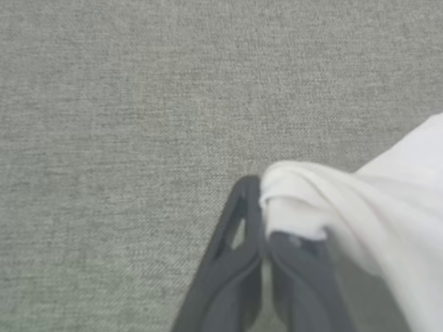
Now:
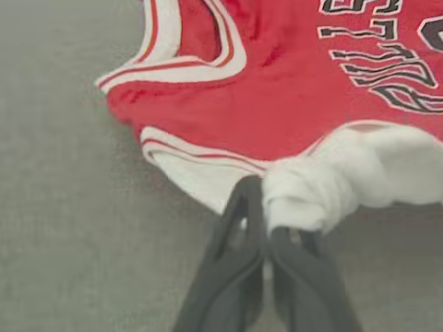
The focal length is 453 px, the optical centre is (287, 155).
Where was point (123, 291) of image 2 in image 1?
[98, 44]
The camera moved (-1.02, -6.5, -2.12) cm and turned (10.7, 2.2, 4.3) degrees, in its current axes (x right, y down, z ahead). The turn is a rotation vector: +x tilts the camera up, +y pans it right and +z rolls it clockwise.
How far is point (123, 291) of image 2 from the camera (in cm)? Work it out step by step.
Same point in image 1: (98, 44)
Lens distortion: small
Corrected for the turn = (98, 44) rotated by (-10.7, -2.2, -4.3) degrees = (78, 144)
Shift in y = 144 - 291 = -147 px
Pixels from centre = 144 - 155 = -11 px
Depth = (focal length * move down - pixels from centre * move ahead) / shift = (453 * (-6.5) - (-11) * (-2.12)) / (-147) = (-2944.5 - 23.32) / (-147) = -2967.82 / (-147) = 20.2 cm
